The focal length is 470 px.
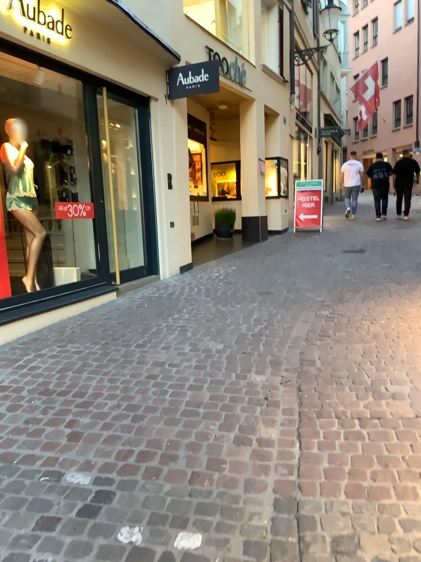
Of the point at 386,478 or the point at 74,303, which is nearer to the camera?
the point at 386,478

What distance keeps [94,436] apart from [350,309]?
2.78 m

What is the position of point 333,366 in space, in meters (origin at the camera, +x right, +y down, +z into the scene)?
(0.82, 0.61, 3.10)

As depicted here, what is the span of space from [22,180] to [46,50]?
1.26 meters

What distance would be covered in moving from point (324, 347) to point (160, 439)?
163 cm

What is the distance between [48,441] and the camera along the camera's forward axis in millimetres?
2314

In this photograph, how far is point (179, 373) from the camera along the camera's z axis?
122 inches

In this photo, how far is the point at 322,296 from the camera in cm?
486

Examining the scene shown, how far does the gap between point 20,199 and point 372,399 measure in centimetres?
377

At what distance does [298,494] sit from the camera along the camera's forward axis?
74.8 inches

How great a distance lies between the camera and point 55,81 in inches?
179

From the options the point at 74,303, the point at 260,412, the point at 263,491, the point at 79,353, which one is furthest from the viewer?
the point at 74,303

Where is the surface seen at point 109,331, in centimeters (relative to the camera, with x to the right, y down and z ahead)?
(-85, 48, 396)

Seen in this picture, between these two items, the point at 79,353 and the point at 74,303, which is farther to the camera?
the point at 74,303

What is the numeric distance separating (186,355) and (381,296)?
89.5 inches

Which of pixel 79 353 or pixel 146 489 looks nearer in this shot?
pixel 146 489

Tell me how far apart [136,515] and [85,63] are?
4266 millimetres

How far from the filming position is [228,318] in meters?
4.26

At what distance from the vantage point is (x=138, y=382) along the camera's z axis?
296cm

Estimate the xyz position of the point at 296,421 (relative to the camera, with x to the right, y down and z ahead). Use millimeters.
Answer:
(454, 770, 2457)

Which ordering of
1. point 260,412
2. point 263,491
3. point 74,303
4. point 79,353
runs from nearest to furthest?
point 263,491, point 260,412, point 79,353, point 74,303

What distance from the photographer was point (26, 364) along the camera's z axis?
10.7 ft

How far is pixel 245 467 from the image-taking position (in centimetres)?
209
